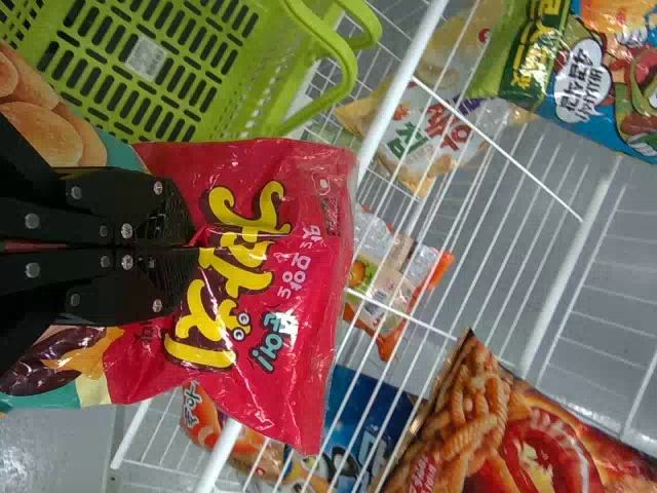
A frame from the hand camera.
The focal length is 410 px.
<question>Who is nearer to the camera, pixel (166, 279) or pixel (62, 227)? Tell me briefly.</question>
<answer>Closer: pixel (62, 227)</answer>
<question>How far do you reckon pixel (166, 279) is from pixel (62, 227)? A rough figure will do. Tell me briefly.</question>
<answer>Looks like 53 millimetres.</answer>
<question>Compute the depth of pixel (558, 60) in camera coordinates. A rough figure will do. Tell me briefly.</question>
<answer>Depth: 286 millimetres.</answer>
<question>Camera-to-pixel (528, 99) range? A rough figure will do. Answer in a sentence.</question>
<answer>I'd say 300 millimetres.</answer>
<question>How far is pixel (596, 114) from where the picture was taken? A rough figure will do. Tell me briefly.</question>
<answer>Roughly 292 millimetres from the viewpoint.</answer>
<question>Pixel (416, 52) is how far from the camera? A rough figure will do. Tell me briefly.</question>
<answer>Approximately 291 millimetres.</answer>
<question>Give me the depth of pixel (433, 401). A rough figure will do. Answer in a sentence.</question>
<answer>That's 345 millimetres.</answer>
